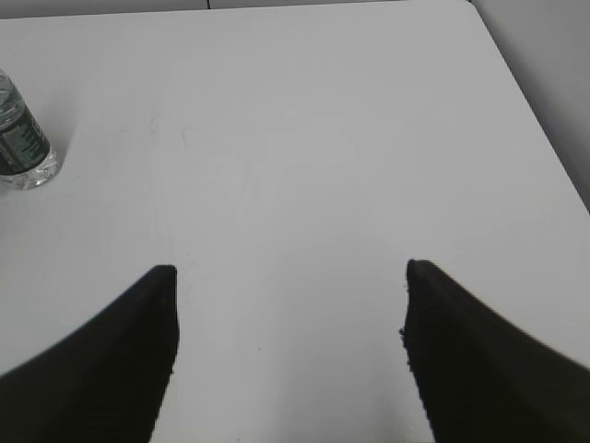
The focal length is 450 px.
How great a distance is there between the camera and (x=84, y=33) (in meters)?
0.628

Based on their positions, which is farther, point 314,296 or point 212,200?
point 212,200

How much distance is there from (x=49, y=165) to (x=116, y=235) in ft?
0.342

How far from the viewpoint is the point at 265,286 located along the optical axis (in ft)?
1.286

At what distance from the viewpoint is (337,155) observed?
1.598 feet

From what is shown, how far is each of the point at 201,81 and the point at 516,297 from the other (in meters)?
0.423

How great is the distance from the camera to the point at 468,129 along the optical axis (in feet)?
1.670

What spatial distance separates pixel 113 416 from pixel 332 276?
324 mm

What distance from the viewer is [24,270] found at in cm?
40.4

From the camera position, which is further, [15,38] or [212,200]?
[15,38]

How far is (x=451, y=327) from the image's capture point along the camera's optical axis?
9.0 cm

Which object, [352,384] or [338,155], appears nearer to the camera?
[352,384]

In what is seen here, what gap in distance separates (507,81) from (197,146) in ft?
1.257

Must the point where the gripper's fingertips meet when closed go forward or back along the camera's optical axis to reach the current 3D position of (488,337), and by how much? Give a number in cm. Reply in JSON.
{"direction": "back", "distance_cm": 3.9}

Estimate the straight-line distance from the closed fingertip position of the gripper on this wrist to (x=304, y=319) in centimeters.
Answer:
26.2

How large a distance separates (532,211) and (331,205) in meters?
0.193

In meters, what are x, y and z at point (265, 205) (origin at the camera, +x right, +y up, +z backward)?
(-0.032, -0.001, -0.448)

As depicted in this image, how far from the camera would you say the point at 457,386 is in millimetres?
88

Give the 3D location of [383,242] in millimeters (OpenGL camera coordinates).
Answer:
(79, -35, -419)

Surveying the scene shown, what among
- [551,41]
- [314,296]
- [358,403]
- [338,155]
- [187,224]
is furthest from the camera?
[551,41]

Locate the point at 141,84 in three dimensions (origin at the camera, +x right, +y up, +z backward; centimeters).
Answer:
(-19.3, 14.8, -56.3)

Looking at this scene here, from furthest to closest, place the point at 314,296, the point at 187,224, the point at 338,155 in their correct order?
the point at 338,155, the point at 187,224, the point at 314,296

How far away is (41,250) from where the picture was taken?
417 millimetres

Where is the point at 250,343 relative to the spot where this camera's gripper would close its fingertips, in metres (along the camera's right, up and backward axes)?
(-0.036, -0.086, -0.240)

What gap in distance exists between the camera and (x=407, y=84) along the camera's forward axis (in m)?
0.558

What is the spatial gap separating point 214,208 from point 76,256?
5.11 inches

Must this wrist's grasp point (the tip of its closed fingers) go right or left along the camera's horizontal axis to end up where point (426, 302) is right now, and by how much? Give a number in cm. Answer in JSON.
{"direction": "right", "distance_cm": 3.0}
